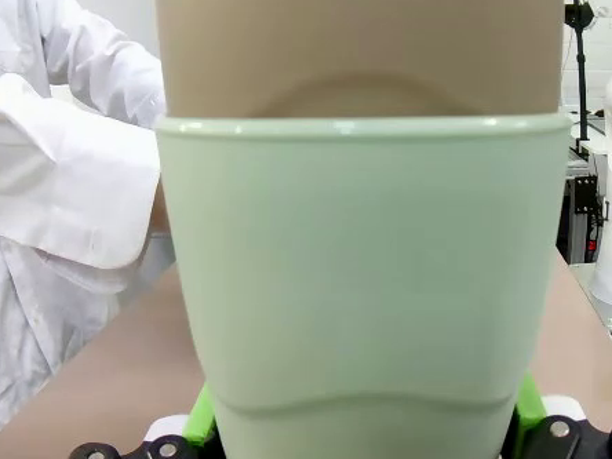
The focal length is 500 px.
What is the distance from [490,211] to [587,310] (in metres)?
0.554

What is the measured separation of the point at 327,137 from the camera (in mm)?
57

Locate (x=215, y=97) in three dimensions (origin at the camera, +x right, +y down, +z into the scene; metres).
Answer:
(-0.012, -0.017, 0.062)

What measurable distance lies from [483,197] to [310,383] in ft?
0.120

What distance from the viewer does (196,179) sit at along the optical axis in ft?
0.218

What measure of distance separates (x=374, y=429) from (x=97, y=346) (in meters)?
0.557

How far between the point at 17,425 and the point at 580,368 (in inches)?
21.82

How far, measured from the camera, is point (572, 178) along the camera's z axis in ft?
5.732

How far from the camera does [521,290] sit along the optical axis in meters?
0.070

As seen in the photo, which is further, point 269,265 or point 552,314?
point 552,314

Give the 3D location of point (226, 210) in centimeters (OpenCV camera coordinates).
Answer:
(-1.0, -0.3, 6.5)

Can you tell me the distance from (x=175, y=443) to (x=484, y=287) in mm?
72

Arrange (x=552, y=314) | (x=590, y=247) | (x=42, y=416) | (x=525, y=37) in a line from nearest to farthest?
1. (x=525, y=37)
2. (x=42, y=416)
3. (x=552, y=314)
4. (x=590, y=247)

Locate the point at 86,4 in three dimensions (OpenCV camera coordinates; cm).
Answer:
(-94.1, -94.8, 184.3)

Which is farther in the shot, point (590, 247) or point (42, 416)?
point (590, 247)

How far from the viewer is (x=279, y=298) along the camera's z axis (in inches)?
2.66

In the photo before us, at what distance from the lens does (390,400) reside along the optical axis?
0.072 meters

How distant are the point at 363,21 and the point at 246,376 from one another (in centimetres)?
5.5

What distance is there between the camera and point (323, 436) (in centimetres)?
7.7

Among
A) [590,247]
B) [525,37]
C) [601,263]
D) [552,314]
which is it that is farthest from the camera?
[590,247]

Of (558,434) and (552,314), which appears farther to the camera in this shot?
(552,314)

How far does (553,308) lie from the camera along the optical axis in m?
0.536

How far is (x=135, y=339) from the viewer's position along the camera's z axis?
0.566 metres
